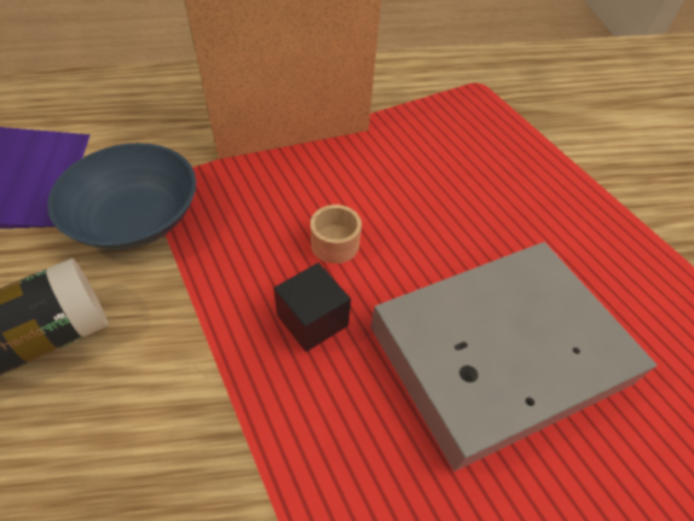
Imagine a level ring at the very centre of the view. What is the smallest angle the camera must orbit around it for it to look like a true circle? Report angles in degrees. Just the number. 38
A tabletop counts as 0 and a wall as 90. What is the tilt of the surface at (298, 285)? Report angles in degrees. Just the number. 0
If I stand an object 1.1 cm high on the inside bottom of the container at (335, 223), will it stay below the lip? yes
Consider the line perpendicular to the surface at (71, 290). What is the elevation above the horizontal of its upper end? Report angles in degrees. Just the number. 62
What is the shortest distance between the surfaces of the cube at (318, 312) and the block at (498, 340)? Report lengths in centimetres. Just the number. 1.4
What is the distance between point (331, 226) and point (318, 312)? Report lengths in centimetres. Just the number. 9.6
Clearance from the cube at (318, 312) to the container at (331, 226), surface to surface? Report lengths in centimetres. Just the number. 2.5
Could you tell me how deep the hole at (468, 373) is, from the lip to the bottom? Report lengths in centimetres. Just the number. 1.1
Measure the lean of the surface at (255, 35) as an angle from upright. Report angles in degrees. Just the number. 0
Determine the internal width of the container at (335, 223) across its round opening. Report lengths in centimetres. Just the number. 2.9
